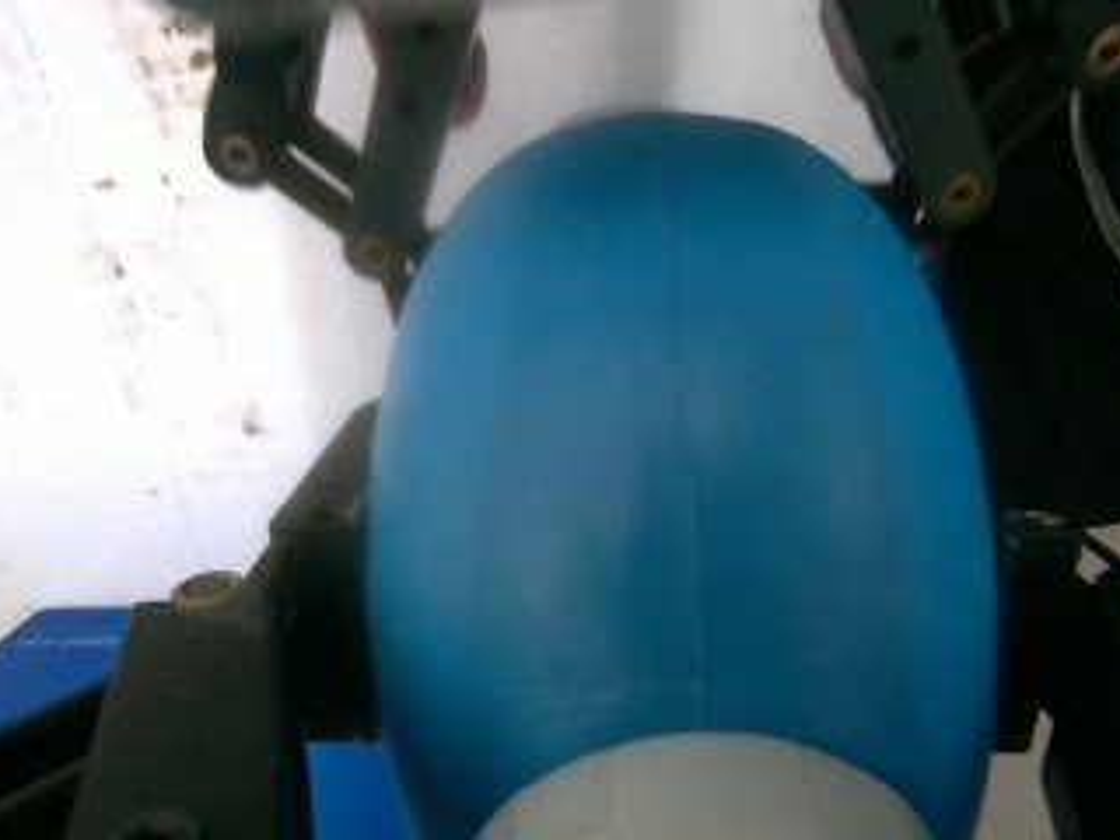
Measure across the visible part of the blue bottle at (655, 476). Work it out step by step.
Physical span ≈ 5.9 cm
Edge pixels: (372, 476), (981, 476)
Span in the image = 981 - 372 = 609 px
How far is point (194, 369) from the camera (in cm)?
29.6
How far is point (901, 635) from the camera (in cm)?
6.5
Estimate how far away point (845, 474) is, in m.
0.066
